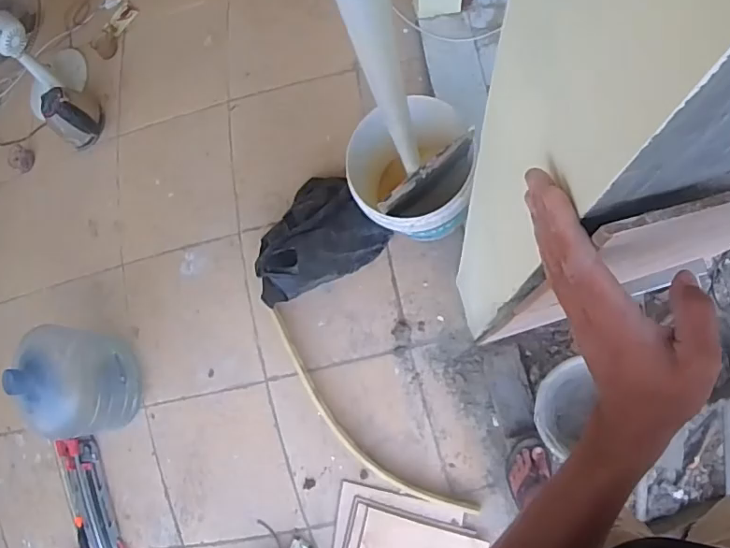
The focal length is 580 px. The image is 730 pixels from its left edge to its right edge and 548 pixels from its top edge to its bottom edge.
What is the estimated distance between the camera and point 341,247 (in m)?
1.402

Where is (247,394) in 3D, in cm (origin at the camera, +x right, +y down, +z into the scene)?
(-32.4, 30.8, 148.3)

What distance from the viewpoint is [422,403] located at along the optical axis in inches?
56.79

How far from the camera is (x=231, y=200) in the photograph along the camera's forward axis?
1.579 metres

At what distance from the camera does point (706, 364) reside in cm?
26.4

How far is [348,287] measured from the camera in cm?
150.1

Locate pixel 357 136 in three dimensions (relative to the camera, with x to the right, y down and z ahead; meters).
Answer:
(-0.025, -0.291, 1.225)

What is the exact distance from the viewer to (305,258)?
4.336 feet

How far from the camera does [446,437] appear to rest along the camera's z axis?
1.430 metres

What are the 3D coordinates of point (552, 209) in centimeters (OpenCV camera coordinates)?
(9.7, -3.4, 28.8)

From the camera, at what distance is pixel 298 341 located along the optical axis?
1507 mm

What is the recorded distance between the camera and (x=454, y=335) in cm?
145.1

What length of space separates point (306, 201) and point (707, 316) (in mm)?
1146
